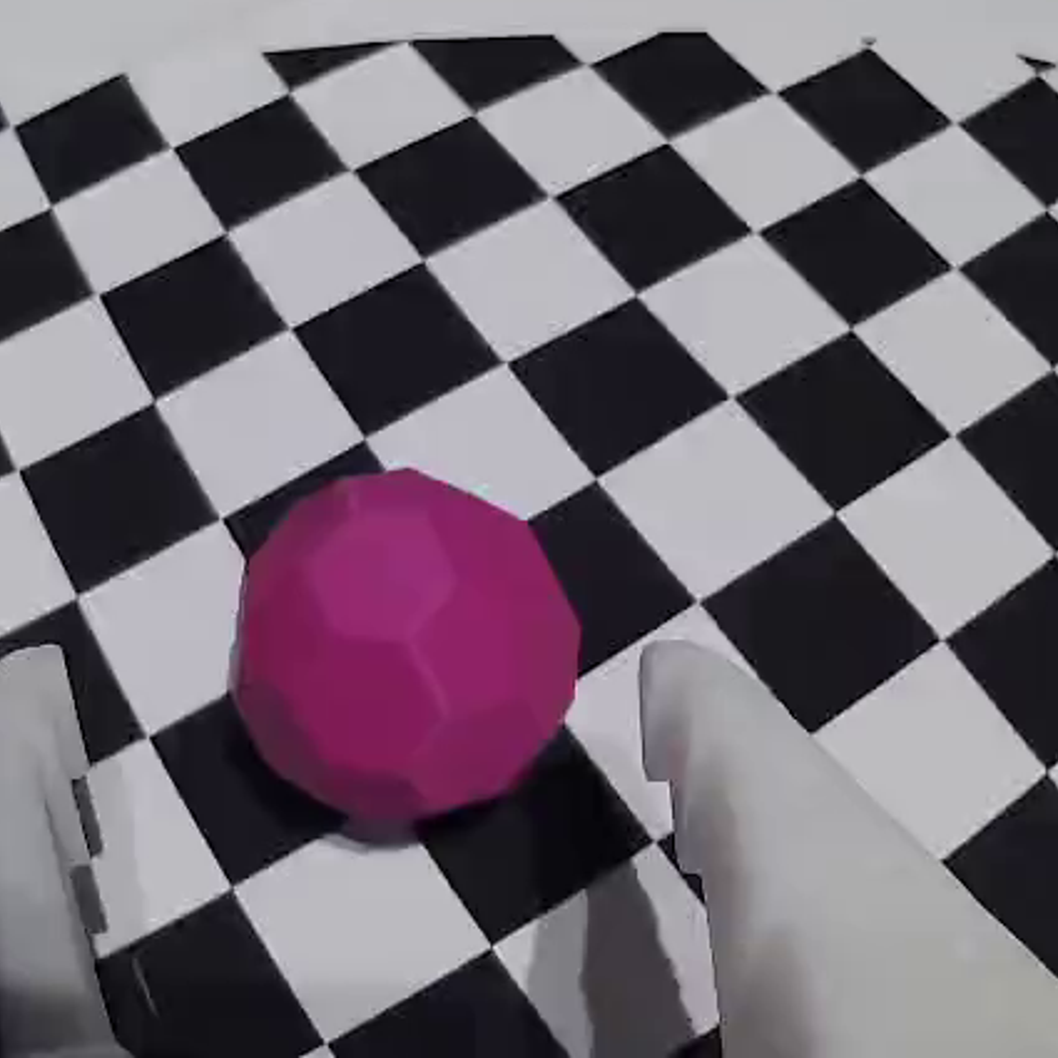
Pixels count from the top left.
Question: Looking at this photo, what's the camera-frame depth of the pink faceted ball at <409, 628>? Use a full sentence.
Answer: The distance from the camera to the pink faceted ball at <409, 628> is 12 centimetres.

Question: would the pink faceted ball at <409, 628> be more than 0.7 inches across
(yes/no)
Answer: Yes

